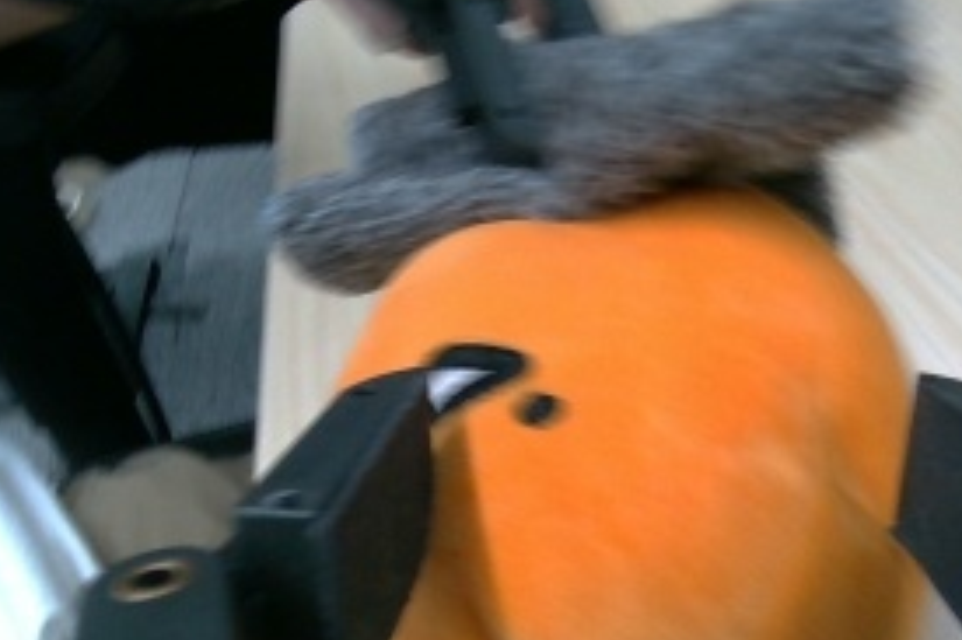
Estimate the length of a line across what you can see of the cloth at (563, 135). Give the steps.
Physical size ≈ 14.0 cm
Edge pixels: (269, 220), (911, 35)
Size in the image = √((911 - 269)² + (220 - 35)²) = 668 px
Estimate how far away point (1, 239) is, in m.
0.373
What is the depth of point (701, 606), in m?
0.106
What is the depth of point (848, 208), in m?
0.276
